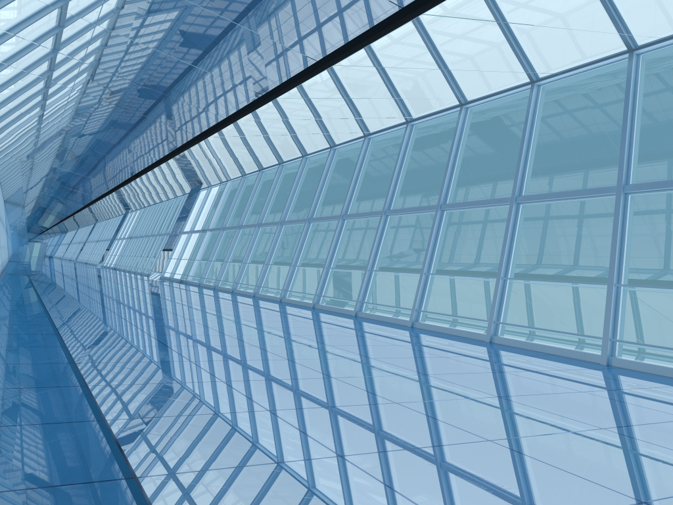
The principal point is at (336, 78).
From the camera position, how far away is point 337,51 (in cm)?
755

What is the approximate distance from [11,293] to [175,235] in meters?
13.4

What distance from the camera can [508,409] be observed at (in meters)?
4.11

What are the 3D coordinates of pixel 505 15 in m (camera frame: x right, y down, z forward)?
(1.93, -0.73, 6.36)

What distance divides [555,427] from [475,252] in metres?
46.4

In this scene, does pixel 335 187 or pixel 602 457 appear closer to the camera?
pixel 602 457

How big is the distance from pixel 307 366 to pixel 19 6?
257 inches

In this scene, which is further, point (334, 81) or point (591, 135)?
point (591, 135)

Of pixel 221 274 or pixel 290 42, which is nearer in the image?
pixel 290 42

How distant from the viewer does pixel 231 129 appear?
1190 cm

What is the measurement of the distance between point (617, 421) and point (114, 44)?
25.8 ft

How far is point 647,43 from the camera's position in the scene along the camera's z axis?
847cm

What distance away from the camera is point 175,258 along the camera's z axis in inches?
948

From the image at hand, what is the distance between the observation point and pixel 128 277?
2599cm

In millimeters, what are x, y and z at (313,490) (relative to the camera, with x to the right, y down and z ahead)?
(-99, 1753, 2369)

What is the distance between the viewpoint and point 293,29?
271 inches

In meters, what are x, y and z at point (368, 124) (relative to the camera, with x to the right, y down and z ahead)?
(0.77, 1.10, 13.43)

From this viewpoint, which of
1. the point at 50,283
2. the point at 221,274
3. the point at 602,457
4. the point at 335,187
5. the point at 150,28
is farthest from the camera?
the point at 335,187

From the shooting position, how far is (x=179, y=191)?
2855cm

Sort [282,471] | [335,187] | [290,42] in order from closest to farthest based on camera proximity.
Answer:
[282,471] < [290,42] < [335,187]

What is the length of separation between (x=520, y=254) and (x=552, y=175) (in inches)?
347

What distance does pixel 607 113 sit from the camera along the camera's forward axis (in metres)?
57.7

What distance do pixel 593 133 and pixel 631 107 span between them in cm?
5328
